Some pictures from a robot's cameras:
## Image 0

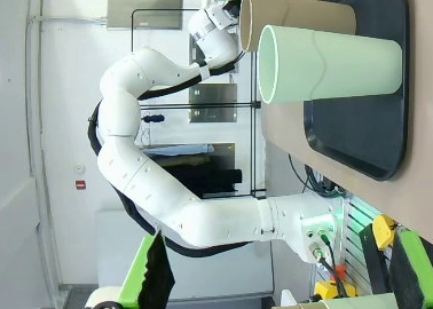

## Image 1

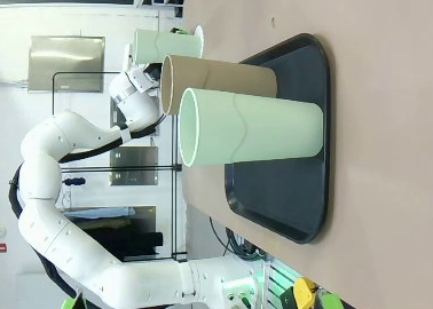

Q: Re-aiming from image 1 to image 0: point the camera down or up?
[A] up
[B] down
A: B
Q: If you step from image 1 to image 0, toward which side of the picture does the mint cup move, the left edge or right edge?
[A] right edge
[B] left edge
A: A
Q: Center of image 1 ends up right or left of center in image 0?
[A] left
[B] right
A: B
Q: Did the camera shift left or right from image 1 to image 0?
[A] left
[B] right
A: A
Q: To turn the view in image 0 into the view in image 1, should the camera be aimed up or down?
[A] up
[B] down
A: A
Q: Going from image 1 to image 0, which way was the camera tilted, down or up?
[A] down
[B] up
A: A
